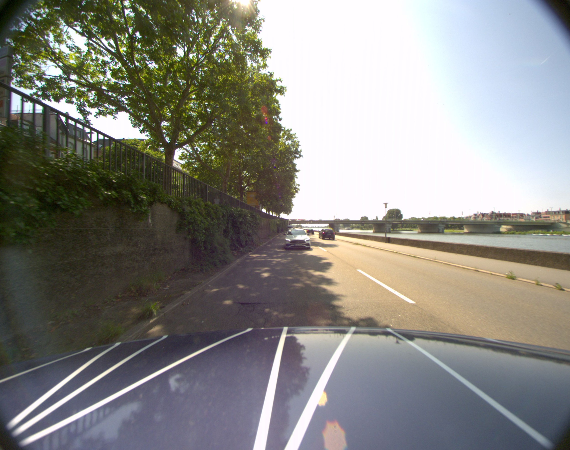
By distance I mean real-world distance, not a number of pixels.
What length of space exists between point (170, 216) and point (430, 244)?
16.5 metres

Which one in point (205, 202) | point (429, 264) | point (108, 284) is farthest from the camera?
point (429, 264)

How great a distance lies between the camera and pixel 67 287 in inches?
124

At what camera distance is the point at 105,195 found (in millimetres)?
3605

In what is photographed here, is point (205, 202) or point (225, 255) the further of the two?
point (205, 202)

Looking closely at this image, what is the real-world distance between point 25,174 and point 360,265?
9.25m

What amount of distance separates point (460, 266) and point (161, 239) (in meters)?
11.7

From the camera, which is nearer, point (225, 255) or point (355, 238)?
point (225, 255)

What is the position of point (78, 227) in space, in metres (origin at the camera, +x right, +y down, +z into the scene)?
(-3.46, 0.01, 3.34)

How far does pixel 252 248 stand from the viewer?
13.9m

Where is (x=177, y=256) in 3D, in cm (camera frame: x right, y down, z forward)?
(-341, 93, 628)

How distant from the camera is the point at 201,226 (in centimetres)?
745

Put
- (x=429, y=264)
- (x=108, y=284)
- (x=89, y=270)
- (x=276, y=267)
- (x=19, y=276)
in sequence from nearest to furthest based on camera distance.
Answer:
(x=19, y=276)
(x=89, y=270)
(x=108, y=284)
(x=276, y=267)
(x=429, y=264)

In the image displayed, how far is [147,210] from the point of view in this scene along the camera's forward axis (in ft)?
15.7

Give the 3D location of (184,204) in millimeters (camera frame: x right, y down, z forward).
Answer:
(-3358, -766, 6606)

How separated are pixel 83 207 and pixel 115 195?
485 millimetres

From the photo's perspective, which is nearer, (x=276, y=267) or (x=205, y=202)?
(x=276, y=267)

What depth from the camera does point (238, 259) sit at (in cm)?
996

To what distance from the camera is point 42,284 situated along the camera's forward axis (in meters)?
2.82

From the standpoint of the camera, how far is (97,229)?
12.0ft

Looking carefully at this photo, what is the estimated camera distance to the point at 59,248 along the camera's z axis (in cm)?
305

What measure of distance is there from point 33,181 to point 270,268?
6573mm

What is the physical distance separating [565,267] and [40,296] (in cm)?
1390
